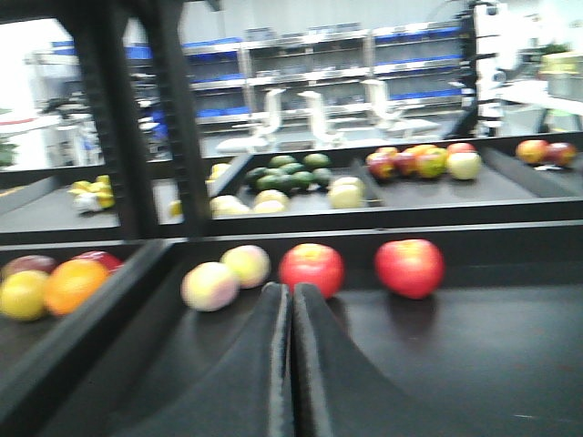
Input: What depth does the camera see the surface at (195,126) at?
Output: 86.6 centimeters
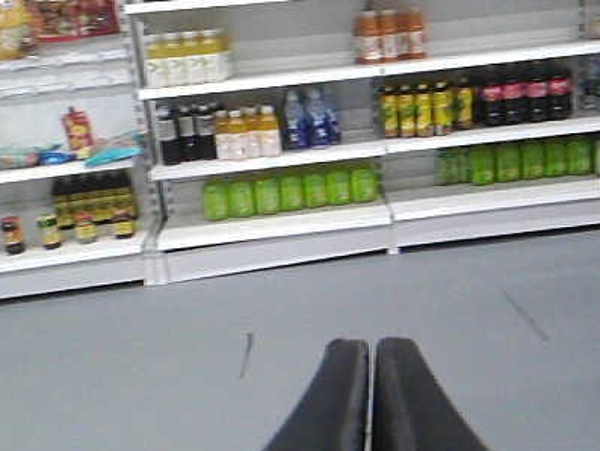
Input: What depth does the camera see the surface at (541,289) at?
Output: 246.9 centimeters
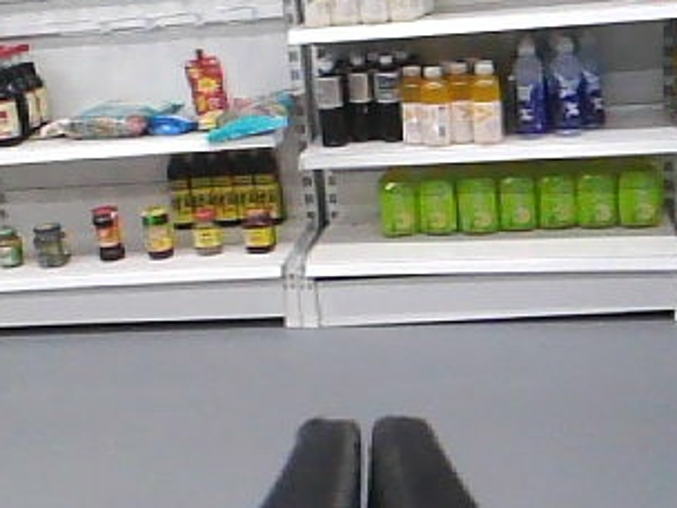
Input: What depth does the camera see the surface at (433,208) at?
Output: 276.3 centimeters
